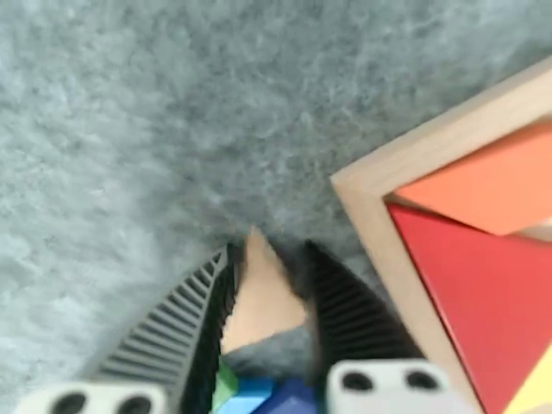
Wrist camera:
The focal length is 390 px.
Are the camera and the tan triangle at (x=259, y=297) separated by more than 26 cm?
no
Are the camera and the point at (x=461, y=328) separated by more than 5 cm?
yes
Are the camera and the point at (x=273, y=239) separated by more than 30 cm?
no
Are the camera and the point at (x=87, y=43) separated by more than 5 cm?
yes
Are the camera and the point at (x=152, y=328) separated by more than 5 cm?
yes
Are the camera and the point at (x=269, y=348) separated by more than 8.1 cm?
yes
